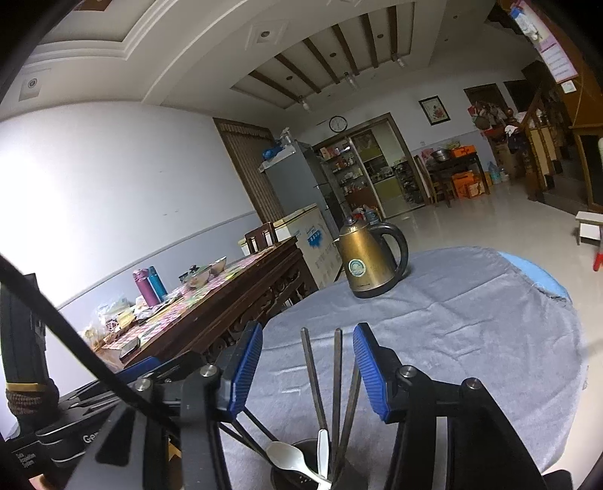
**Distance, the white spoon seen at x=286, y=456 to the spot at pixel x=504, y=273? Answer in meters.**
0.6 m

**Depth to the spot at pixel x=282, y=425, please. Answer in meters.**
0.3 m

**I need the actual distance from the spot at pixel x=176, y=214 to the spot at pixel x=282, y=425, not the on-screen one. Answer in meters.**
1.9 m

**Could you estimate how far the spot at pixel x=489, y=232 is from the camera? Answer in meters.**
1.8 m

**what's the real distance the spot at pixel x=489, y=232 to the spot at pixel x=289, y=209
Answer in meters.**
2.6 m

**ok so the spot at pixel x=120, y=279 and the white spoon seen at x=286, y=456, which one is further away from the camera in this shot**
the spot at pixel x=120, y=279

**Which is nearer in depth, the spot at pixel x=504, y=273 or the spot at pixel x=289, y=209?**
the spot at pixel x=504, y=273

